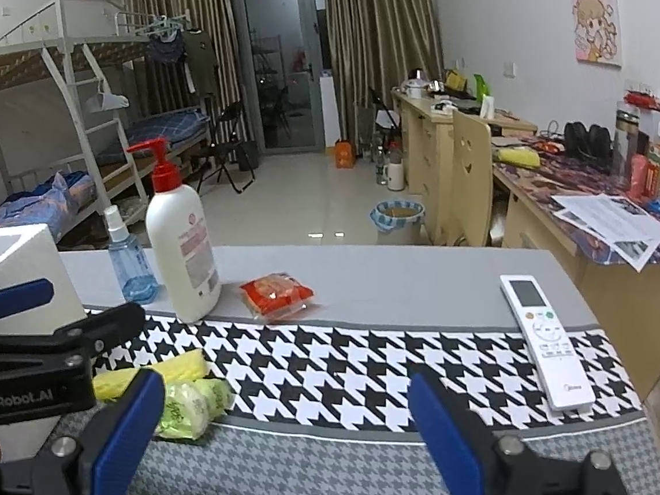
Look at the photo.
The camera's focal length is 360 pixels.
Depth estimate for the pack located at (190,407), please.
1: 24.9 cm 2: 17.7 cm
1
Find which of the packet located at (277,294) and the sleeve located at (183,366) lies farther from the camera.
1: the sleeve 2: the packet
2
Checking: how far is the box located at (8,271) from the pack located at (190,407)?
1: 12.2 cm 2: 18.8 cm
2
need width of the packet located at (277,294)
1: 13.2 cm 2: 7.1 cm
2
